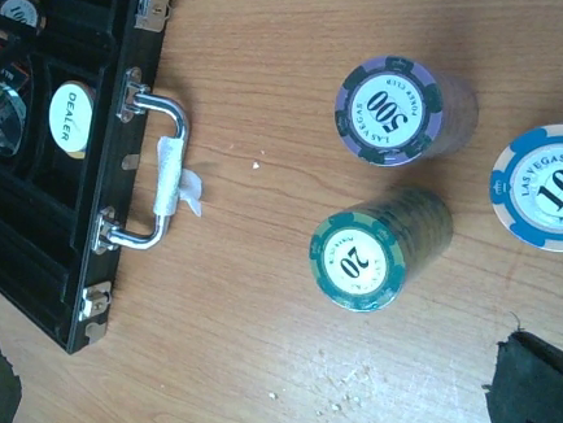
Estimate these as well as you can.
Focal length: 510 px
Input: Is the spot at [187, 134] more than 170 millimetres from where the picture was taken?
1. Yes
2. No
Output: 1. Yes
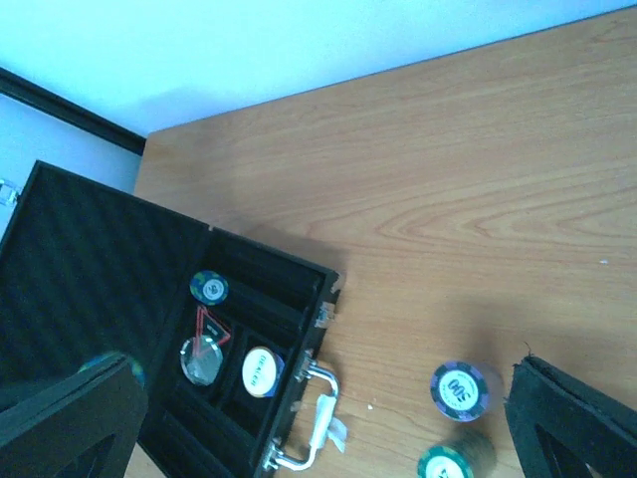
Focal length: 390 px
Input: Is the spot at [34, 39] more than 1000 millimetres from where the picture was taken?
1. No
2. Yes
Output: 1. No
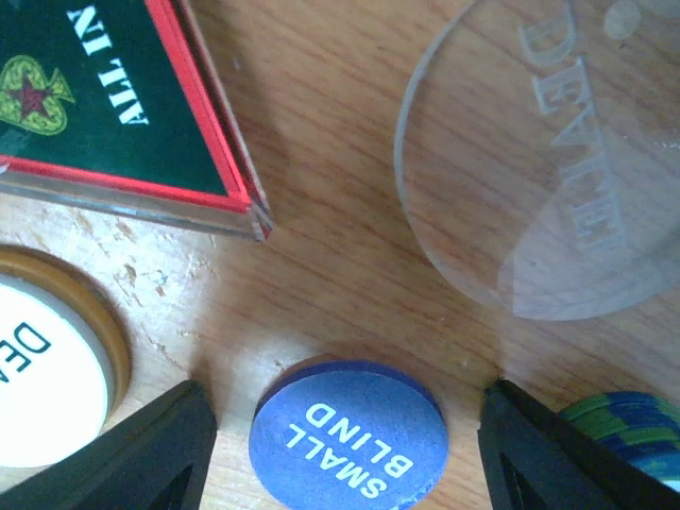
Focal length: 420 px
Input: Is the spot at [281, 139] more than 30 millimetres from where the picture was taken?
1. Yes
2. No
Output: 1. Yes
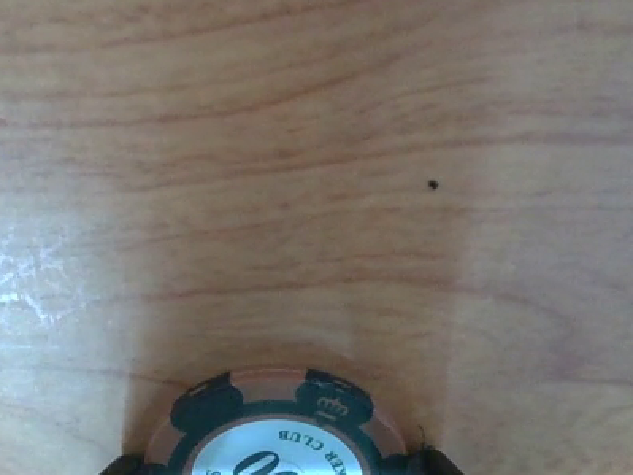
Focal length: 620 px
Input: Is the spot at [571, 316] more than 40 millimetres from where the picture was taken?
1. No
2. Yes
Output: 2. Yes
